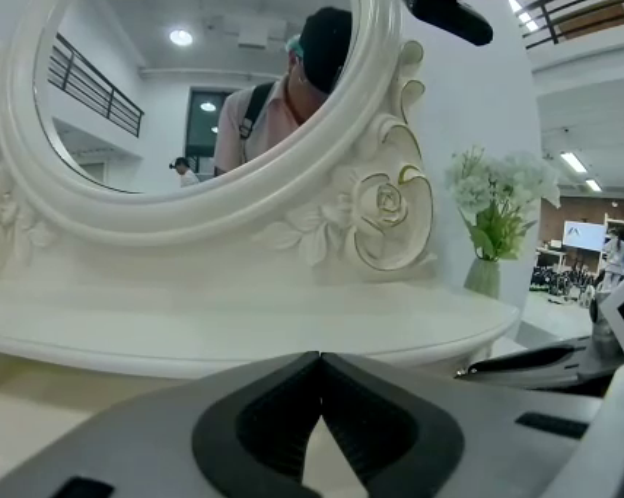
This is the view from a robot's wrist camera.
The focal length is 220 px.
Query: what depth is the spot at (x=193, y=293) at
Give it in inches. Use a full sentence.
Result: Relative to the camera, the spot at (x=193, y=293) sits at a depth of 8.2 in.
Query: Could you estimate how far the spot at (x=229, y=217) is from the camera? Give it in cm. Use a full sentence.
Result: From where the picture was taken, the spot at (x=229, y=217) is about 19.9 cm away.
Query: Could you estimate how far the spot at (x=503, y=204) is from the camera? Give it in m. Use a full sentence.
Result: The camera sees the spot at (x=503, y=204) at a depth of 0.204 m.
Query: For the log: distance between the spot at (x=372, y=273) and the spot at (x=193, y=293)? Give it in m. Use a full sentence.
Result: The direct distance between the spot at (x=372, y=273) and the spot at (x=193, y=293) works out to 0.201 m.
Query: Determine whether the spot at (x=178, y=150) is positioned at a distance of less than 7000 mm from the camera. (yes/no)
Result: yes
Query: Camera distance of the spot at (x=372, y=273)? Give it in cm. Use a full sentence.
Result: The distance from the camera to the spot at (x=372, y=273) is 26.1 cm.
